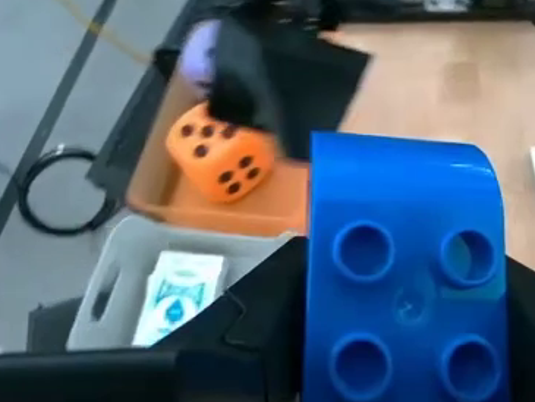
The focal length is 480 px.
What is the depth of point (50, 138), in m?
1.756
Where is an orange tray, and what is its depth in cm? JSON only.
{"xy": [157, 192], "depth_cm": 51.5}
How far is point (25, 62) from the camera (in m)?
1.985
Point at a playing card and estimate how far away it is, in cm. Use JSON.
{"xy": [176, 295], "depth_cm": 44.5}
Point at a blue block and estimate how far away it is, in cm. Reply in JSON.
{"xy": [405, 283], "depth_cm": 7.5}
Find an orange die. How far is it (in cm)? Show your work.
Location: (220, 156)
Edge pixels: (182, 114), (256, 188)
Span in pixels = √((256 - 182)² + (188 - 114)²) = 105 px
Physical span ≈ 11.1 cm
Depth = focal length · physical span / span in pixels = 480 · 11.1 / 105 = 50.7 cm
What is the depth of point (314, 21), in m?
0.186
